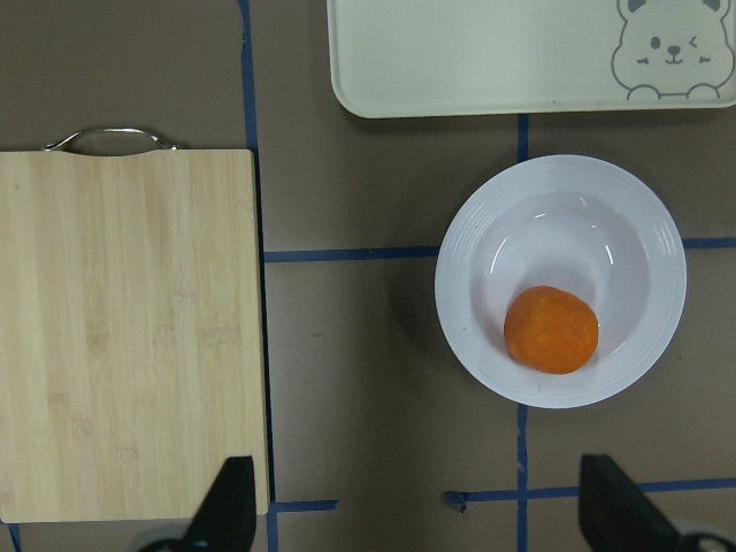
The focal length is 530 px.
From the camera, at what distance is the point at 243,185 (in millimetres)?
464

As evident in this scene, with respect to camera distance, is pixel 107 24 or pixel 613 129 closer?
pixel 107 24

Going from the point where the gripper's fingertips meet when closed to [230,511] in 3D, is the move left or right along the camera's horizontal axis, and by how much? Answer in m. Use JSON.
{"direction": "left", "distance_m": 0.045}

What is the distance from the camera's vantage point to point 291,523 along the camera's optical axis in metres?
0.505

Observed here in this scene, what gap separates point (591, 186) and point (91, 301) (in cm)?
44.6

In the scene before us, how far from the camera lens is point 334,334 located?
0.489m

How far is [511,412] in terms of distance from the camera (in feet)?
1.664

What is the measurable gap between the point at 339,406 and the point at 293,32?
33.5 centimetres

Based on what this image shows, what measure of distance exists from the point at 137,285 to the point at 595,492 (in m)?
0.424

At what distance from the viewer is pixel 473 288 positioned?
0.468 metres

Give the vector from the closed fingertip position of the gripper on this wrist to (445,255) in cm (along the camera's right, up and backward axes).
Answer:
(5.1, 7.6, -29.3)

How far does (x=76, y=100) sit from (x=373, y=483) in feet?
1.419

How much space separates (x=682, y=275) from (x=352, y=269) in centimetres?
29.1

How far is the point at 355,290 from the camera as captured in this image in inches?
19.14

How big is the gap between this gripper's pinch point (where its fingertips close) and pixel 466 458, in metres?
0.375

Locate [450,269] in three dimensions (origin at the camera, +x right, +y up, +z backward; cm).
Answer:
(6.8, 0.7, -45.7)

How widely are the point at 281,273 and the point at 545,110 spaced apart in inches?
10.88

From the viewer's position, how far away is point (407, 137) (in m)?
0.474

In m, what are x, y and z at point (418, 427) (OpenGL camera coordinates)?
(0.044, -0.141, -0.503)

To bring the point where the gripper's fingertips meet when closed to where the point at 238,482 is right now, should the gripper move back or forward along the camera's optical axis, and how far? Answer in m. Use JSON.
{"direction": "back", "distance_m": 0.028}

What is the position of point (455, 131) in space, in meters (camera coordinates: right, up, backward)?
(0.076, 0.131, -0.476)

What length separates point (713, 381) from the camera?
515 millimetres

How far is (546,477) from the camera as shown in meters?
0.515
